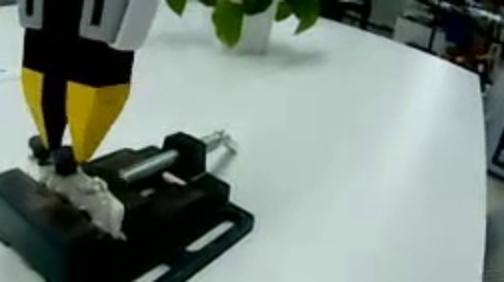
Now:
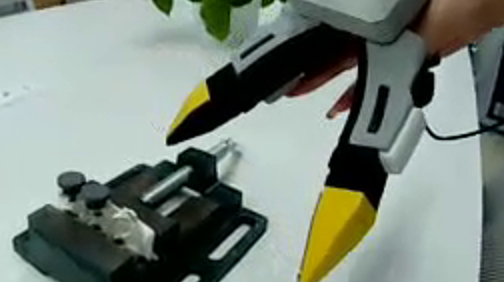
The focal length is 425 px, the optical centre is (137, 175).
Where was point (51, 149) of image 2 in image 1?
hidden
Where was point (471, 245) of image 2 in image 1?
[469, 270]
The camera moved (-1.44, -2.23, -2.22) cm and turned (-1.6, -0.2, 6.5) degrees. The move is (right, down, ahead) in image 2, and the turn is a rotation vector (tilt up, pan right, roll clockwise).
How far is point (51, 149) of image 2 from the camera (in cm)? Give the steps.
Match in image 1: hidden, so can't triangulate
Depth by eye ~ 44.4 cm
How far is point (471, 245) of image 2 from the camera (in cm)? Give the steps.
Match in image 1: (469, 270)
Lens distortion: too large to triangulate
Depth by eye ~ 29.2 cm
